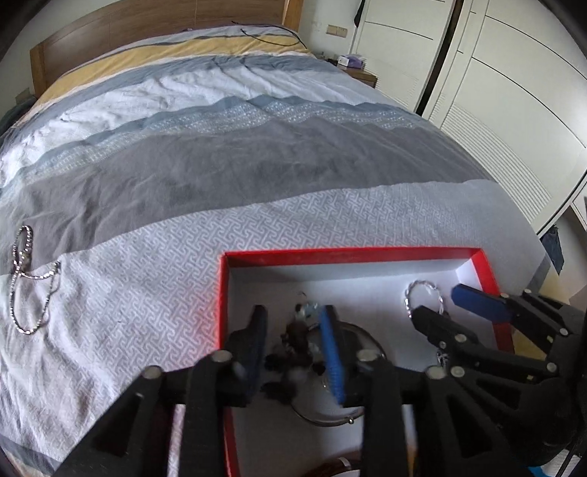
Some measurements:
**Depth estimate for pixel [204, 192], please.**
around 18.8 centimetres

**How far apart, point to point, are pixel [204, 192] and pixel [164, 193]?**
around 3.9 centimetres

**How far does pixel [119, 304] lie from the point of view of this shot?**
around 12.3 centimetres

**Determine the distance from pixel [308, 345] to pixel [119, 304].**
around 13.1 centimetres

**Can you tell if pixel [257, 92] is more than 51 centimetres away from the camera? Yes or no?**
no

